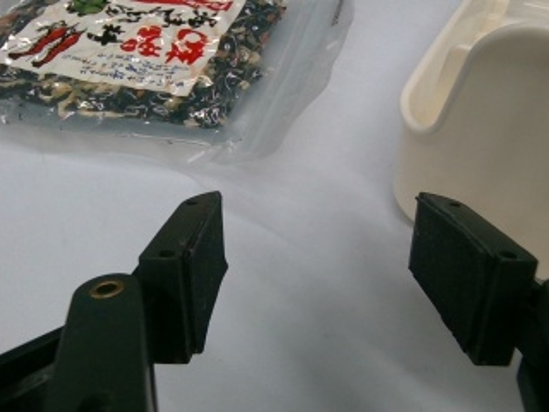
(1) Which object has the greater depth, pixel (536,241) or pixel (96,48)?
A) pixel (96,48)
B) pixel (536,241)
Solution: A)
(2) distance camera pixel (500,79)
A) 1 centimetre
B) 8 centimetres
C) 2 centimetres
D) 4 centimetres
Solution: B)
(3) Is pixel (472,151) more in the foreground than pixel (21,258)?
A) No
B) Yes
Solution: B)
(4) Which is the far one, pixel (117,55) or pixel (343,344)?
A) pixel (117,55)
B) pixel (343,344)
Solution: A)
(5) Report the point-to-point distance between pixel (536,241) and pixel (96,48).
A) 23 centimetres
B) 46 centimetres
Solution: A)
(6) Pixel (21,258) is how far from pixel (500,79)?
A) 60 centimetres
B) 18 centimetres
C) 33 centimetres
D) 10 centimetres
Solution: B)
